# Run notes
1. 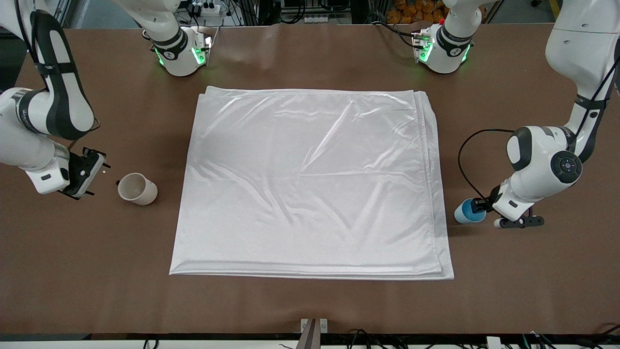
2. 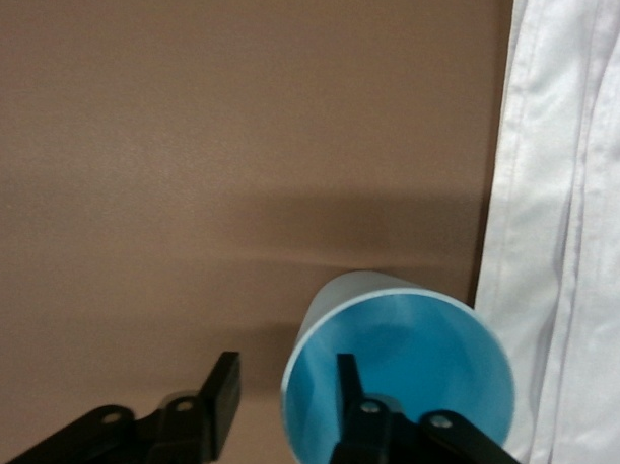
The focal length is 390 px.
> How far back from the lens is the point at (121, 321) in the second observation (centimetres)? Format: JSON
{"value_cm": 20}
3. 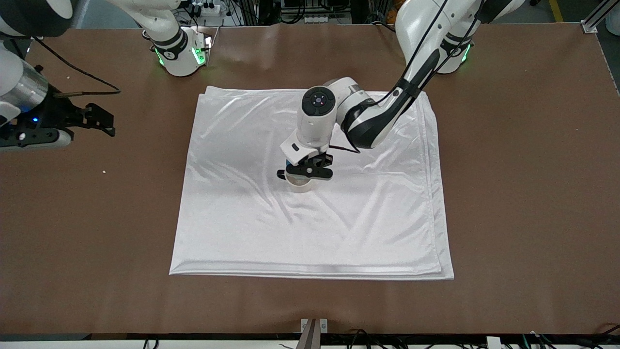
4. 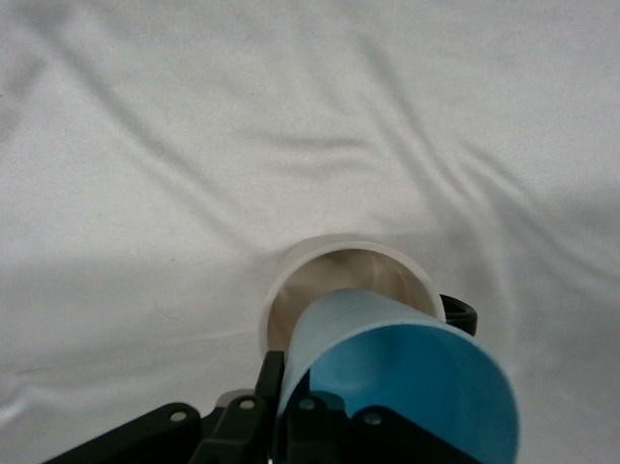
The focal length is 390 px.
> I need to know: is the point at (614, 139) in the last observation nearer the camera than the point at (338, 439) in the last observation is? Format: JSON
{"value": false}
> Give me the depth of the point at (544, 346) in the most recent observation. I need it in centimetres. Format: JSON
{"value_cm": 29}
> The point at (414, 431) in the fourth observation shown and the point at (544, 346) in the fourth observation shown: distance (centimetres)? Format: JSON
{"value_cm": 24}
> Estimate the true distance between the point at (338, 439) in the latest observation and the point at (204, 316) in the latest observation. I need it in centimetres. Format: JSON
{"value_cm": 19}
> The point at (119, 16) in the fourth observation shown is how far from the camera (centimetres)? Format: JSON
{"value_cm": 26}
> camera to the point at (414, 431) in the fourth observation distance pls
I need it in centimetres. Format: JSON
{"value_cm": 10}
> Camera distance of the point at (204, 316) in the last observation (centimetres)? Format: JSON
{"value_cm": 27}
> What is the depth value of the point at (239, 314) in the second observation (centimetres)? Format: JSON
{"value_cm": 20}
